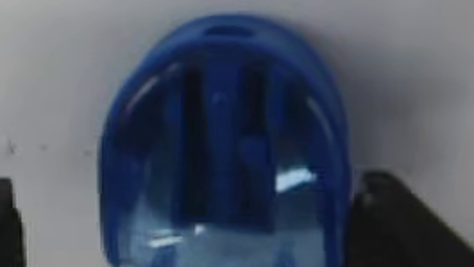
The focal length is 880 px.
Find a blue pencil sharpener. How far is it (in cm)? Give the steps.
Location: (224, 153)
Opposite edges: (101, 155), (347, 155)
Size in the image = 347 - 101 = 246 px
Physical size ≈ 3.6 cm
Distance = focal length * physical size / size in the image = 880 * 3.6 / 246 = 12.9 cm
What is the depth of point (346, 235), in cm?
11.6
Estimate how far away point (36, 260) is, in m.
0.154
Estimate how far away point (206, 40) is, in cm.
12.3
